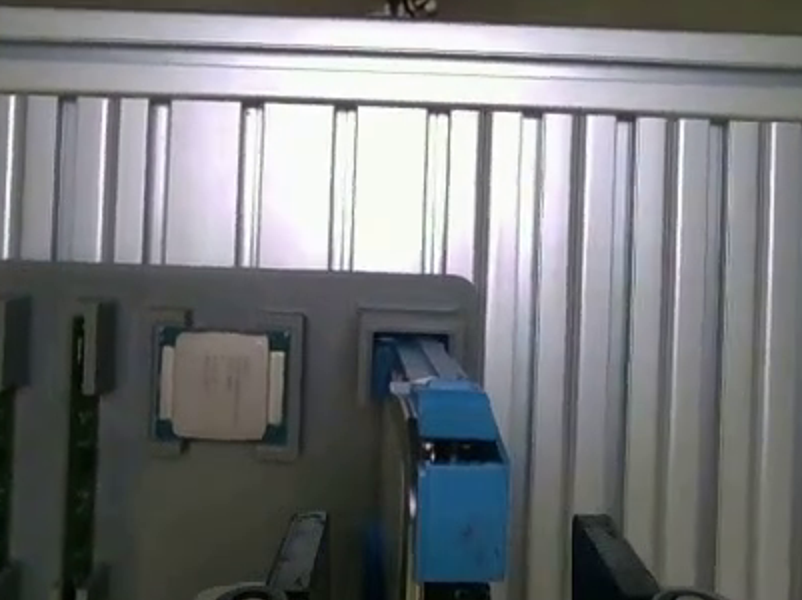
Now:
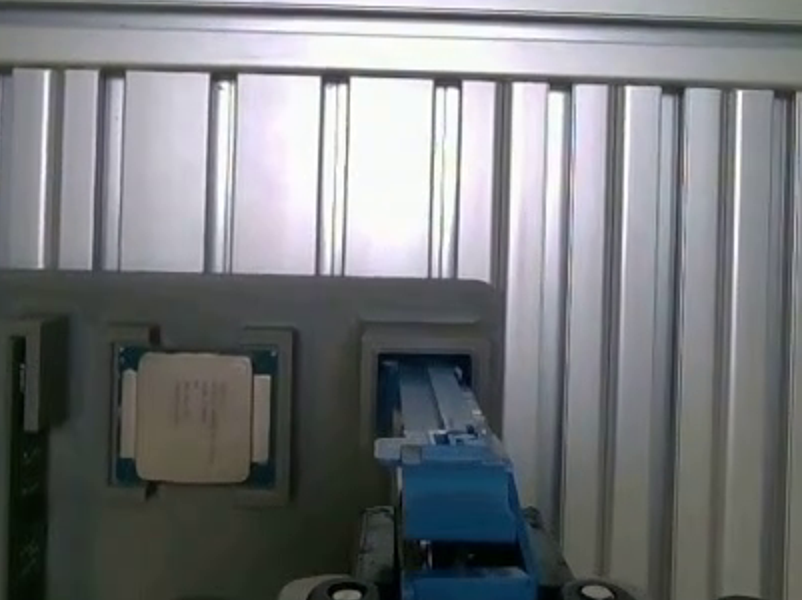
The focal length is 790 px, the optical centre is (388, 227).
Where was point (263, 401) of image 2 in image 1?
[277, 372]
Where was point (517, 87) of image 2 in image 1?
[496, 115]
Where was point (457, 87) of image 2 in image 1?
[446, 115]
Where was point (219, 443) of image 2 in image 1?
[241, 407]
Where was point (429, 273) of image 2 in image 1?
[422, 269]
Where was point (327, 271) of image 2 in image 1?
[337, 267]
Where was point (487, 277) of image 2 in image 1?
[469, 274]
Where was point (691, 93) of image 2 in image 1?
[641, 124]
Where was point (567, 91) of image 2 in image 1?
[538, 118]
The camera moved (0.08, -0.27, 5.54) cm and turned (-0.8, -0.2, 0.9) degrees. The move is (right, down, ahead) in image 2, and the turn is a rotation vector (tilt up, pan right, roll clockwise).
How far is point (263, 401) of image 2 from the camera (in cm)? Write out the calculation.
Same point in image 1: (277, 372)
Lens distortion: small
With the camera's turn undone = (277, 372) rotated by (0.8, 0.2, -0.9) degrees = (282, 362)
Parallax in y = 362 - 401 = -39 px
Pixels from centre = 362 - 227 = 135 px
Depth = (focal length * move down - pixels from centre * move ahead) / parallax = (790 * (-0.27) - 135 * 5.54) / (-39) = (-213.3 - 747.9) / (-39) = -961.2 / (-39) = 24.6 cm
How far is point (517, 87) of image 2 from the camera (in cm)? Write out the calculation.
Same point in image 1: (496, 115)
Lens distortion: small
With the camera's turn undone = (496, 115) rotated by (0.8, 0.2, -0.9) degrees = (497, 102)
Parallax in x = 497 - 517 = -20 px
Pixels from centre = 497 - 388 = 109 px
Depth = (focal length * move right - pixels from centre * move ahead) / parallax = (790 * 0.08 - 109 * 5.54) / (-20) = (63.2 - 603.86) / (-20) = -540.66 / (-20) = 27.0 cm
